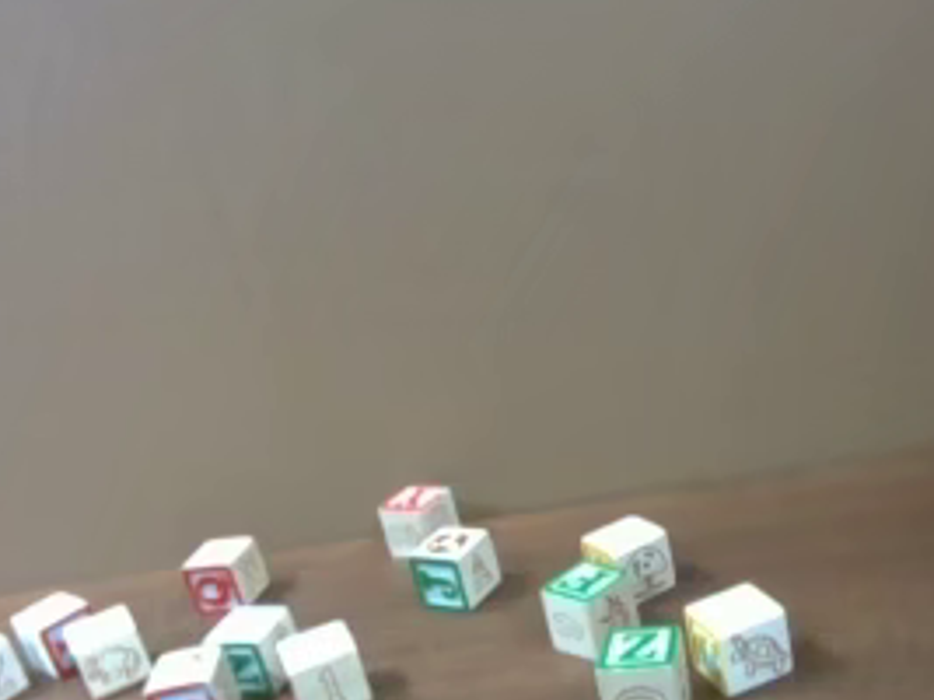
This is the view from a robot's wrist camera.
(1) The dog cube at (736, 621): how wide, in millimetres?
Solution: about 38 mm
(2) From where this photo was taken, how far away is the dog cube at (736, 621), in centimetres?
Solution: about 43.9 cm
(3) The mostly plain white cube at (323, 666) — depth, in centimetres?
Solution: about 47.7 cm
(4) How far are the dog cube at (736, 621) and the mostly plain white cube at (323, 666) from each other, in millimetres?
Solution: about 174 mm
